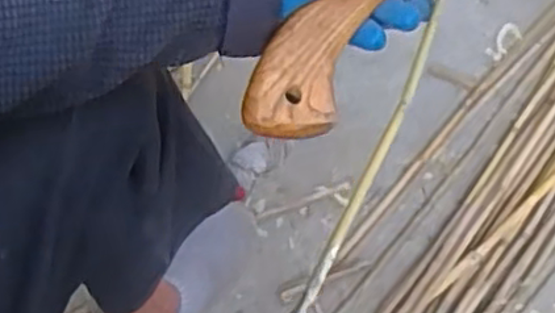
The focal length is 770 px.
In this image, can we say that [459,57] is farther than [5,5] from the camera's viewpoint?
Yes

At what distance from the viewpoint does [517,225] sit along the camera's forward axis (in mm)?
970

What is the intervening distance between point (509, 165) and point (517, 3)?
0.815 ft

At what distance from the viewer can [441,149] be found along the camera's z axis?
1.009 m

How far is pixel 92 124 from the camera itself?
1.546 ft

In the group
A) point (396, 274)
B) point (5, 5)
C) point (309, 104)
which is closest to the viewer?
point (5, 5)

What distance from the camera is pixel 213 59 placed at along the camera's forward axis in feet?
3.397

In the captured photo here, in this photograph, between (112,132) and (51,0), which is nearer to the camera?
(51,0)

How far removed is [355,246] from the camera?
3.092 ft

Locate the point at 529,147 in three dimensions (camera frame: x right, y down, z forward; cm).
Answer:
(31.8, -1.2, 101.8)

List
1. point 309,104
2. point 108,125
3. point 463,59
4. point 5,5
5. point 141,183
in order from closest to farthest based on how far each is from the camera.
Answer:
point 5,5
point 309,104
point 108,125
point 141,183
point 463,59

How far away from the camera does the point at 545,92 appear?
105.2 centimetres

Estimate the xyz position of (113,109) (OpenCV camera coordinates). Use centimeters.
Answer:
(-10.2, -2.9, 47.4)

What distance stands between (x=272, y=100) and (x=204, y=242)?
0.466 m

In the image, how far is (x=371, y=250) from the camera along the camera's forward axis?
37.25 inches

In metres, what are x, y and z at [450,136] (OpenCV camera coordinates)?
(0.221, -0.028, 1.021)

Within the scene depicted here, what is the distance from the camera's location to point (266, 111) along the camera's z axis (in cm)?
41.5

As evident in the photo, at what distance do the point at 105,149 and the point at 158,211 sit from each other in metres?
0.102

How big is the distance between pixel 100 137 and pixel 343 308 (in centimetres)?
51.7

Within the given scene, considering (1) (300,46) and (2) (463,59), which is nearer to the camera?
(1) (300,46)

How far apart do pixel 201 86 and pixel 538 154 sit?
441 mm

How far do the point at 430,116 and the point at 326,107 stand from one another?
62.9 centimetres

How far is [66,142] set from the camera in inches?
18.45
